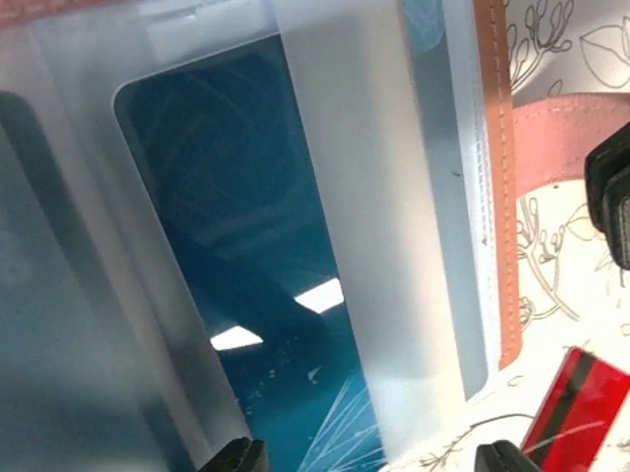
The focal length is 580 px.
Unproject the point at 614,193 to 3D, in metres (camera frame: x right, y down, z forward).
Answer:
(0.045, -0.006, 0.084)

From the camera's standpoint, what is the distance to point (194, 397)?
0.09 meters

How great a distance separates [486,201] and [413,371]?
0.131 ft

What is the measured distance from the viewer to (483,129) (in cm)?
11.4

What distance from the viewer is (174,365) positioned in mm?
89

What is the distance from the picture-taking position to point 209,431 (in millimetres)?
96

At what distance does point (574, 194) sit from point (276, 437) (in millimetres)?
97

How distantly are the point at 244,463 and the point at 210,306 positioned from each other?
24 mm

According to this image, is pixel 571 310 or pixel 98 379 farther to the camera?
pixel 571 310

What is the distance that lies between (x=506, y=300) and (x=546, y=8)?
66 millimetres

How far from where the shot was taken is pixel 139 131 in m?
0.08

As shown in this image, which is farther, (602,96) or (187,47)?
(602,96)

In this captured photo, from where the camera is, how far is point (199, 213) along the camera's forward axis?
0.276 feet

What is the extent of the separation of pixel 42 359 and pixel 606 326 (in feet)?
0.53

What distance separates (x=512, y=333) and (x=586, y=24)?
7.6 cm

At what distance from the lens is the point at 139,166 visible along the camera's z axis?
77 millimetres

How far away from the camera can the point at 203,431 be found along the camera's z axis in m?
0.10

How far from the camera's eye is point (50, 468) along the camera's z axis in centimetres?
8.0

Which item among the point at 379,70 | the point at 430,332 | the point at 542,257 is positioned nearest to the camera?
the point at 379,70

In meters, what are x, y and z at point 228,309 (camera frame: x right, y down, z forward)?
(-0.013, 0.012, 0.092)

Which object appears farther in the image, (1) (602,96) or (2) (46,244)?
(1) (602,96)

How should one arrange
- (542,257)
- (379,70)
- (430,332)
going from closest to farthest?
(379,70) < (430,332) < (542,257)

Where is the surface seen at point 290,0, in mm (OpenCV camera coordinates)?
(-3, -33, 84)
